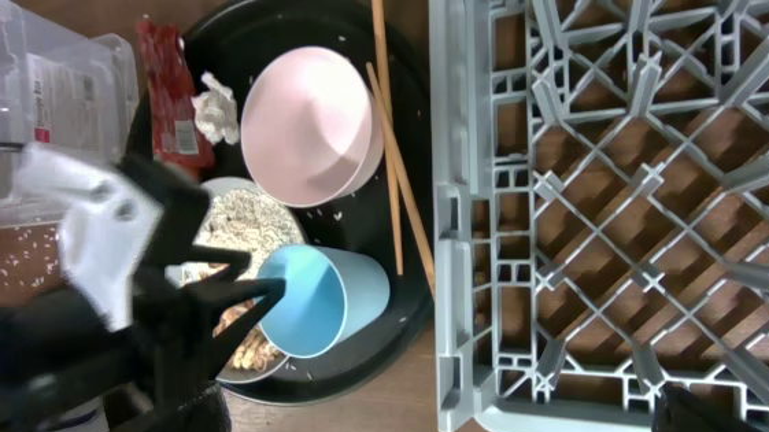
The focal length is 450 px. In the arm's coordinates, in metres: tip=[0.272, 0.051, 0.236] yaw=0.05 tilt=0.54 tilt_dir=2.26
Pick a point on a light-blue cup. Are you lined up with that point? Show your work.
Light-blue cup: at (315, 276)
Where the gripper would land: (550, 293)
Gap right in the picture ≈ -0.165 m
Gap up in the picture ≈ 0.011 m
Picture right, in the arm's axes = (cos(yaw), sin(yaw)) = (cos(0.05), sin(0.05)) = (0.999, 0.050)
Picture up, in the arm's axes = (-sin(yaw), cos(yaw)) = (-0.050, 0.999)
Move = gap right × picture right + gap up × picture up = -0.165 × (0.999, 0.050) + 0.011 × (-0.050, 0.999) = (-0.165, 0.003) m
New position = tip + move = (0.272, 0.051) + (-0.165, 0.003) = (0.107, 0.054) m
Length of the move = √((-0.165)² + 0.003²) = 0.165 m
Lined up (within 0.02 m)? 0.165 ≥ 0.02, so no
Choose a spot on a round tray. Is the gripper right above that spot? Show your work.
Round tray: at (254, 29)
Where the gripper would land: (550, 293)
Gap right in the picture ≈ -0.268 m
Gap up in the picture ≈ 0.235 m
Picture right, in the arm's axes = (cos(yaw), sin(yaw)) = (cos(0.05), sin(0.05)) = (0.999, 0.050)
Picture up, in the arm's axes = (-sin(yaw), cos(yaw)) = (-0.050, 0.999)
Move = gap right × picture right + gap up × picture up = -0.268 × (0.999, 0.050) + 0.235 × (-0.050, 0.999) = (-0.279, 0.221) m
New position = tip + move = (0.272, 0.051) + (-0.279, 0.221) = (-0.007, 0.272) m
Length of the move = √((-0.279)² + 0.221²) = 0.356 m
Lined up (within 0.02 m)? 0.356 ≥ 0.02, so no
